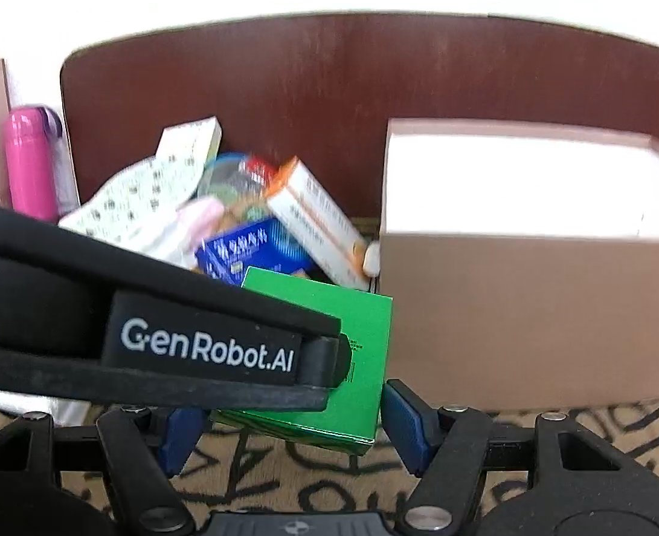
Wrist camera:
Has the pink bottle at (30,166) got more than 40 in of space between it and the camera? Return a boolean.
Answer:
False
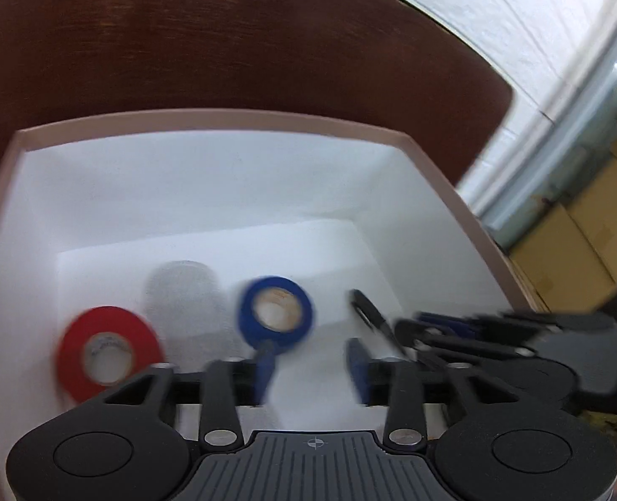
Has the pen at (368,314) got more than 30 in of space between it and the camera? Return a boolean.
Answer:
False
